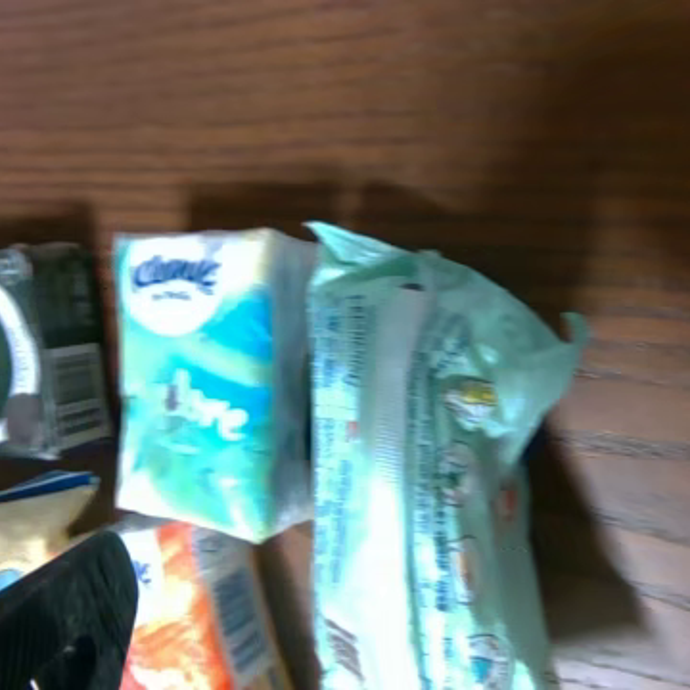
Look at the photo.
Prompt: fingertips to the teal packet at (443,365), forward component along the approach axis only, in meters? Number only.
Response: 0.03

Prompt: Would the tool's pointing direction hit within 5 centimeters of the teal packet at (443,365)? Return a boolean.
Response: True

